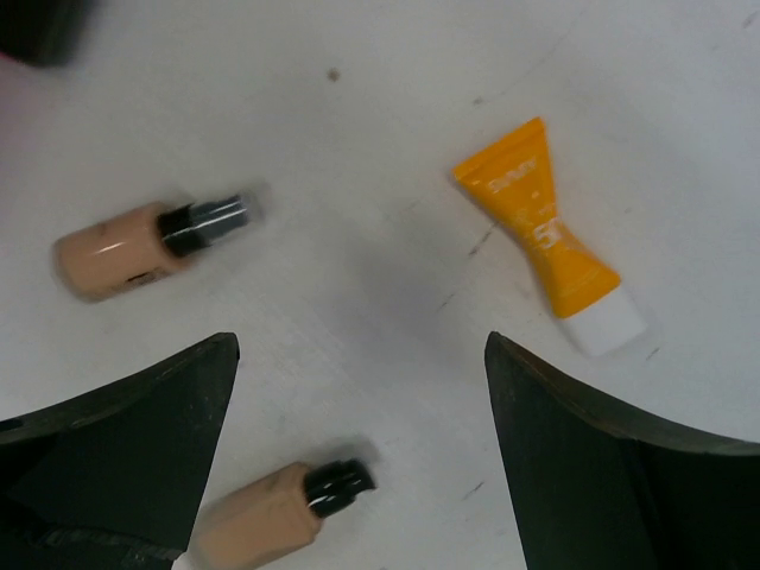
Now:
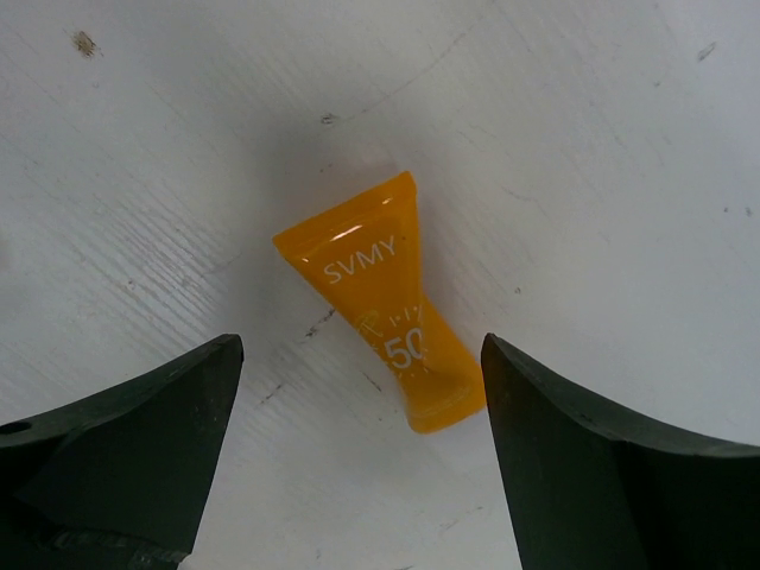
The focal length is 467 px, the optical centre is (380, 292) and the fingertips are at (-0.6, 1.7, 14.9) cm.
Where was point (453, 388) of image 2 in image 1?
[587, 266]
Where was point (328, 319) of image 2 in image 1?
[486, 240]
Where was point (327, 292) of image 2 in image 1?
[489, 205]
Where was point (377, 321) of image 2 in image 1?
[527, 214]
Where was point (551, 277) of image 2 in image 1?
[652, 199]
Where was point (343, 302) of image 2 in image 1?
[503, 205]
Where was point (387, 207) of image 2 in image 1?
[527, 140]
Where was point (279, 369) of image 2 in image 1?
[450, 282]
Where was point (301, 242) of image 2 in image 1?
[471, 169]
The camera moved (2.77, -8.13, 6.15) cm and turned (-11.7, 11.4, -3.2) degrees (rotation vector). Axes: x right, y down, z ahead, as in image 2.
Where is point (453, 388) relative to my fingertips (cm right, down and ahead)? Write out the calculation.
In image 1: (587, 266)
Lens distortion: small
With the camera's turn undone = (587, 266) rotated by (11.7, -11.4, 3.2) degrees = (491, 181)
Disparity in y = 181 - 388 = -207 px
Pixels from centre = 181 - 292 = -111 px
Depth = (focal length * move down - pixels from centre * move ahead) / disparity = (467 * (-8.13) - (-111) * 6.15) / (-207) = (-3796.71 - (-682.65)) / (-207) = -3114.06 / (-207) = 15.0 cm
Right of the camera = (x - centre x) * depth / focal length = (453 - 380) * 15.0 / 467 = 2.3 cm
Down from the camera = (y - centre y) * depth / focal length = (388 - 292) * 15.0 / 467 = 3.1 cm
From the fingertips = (right, down, depth) - fingertips = (2.3, 3.1, 15.0) - (-0.6, 1.7, 14.9) = (2.9, 1.4, 0.1) cm
Would closing now pinch that exact spot? maybe
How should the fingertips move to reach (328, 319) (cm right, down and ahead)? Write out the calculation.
In image 1: (486, 240)
Lens distortion: small
With the camera's turn undone = (486, 240) rotated by (11.7, -11.4, 3.2) degrees = (399, 146)
Disparity in y = 146 - 319 = -173 px
Pixels from centre = 146 - 292 = -146 px
Depth = (focal length * move down - pixels from centre * move ahead) / disparity = (467 * (-8.13) - (-146) * 6.15) / (-173) = (-3796.71 - (-897.9)) / (-173) = -2898.81 / (-173) = 16.8 cm
Right of the camera = (x - centre x) * depth / focal length = (328 - 380) * 16.8 / 467 = -1.9 cm
Down from the camera = (y - centre y) * depth / focal length = (319 - 292) * 16.8 / 467 = 1.0 cm
From the fingertips = (right, down, depth) - fingertips = (-1.9, 1.0, 16.8) - (-0.6, 1.7, 14.9) = (-1.3, -0.7, 1.9) cm
Would closing now pinch that exact spot? no
